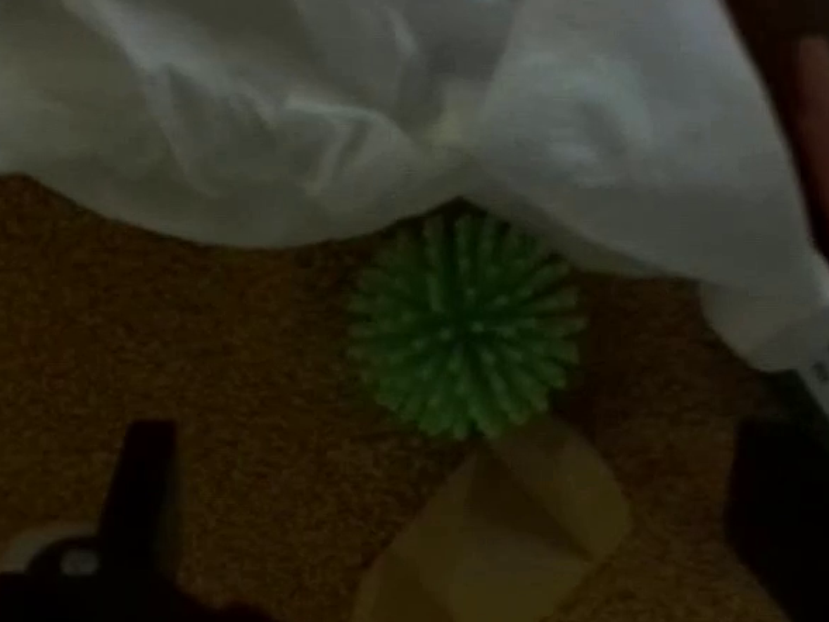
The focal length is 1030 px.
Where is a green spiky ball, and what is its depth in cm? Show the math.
Location: (469, 321)
Opposite edges: (382, 253), (547, 399)
Span in the image = sqrt((547 - 382)^2 + (399 - 253)^2) = 220 px
Actual span: about 3.6 cm
Distance from the camera = focal length * actual span / span in the image = 1030 * 3.6 / 220 = 16.9 cm
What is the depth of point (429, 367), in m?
0.17
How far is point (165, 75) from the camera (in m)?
0.12
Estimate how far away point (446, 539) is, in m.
0.20
